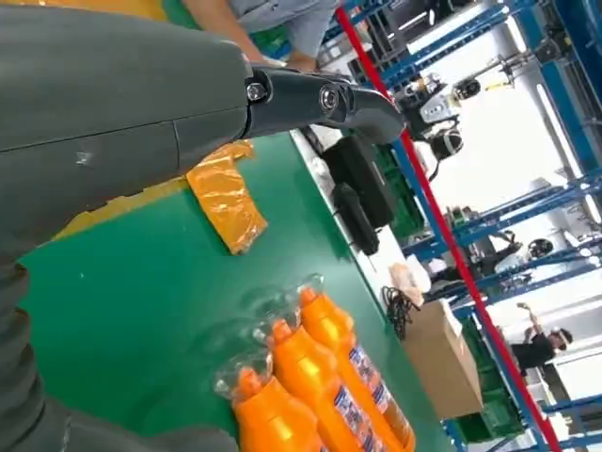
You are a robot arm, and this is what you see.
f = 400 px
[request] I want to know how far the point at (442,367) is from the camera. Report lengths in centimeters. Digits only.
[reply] 87.9
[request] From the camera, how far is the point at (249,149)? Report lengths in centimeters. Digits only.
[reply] 65.9
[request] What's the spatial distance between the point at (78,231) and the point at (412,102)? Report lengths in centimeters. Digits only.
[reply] 305.6
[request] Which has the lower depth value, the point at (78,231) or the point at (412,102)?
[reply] point at (78,231)
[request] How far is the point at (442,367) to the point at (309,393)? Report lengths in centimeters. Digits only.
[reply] 56.7
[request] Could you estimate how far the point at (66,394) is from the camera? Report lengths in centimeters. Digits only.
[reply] 26.2
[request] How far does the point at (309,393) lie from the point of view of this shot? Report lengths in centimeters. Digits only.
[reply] 41.9
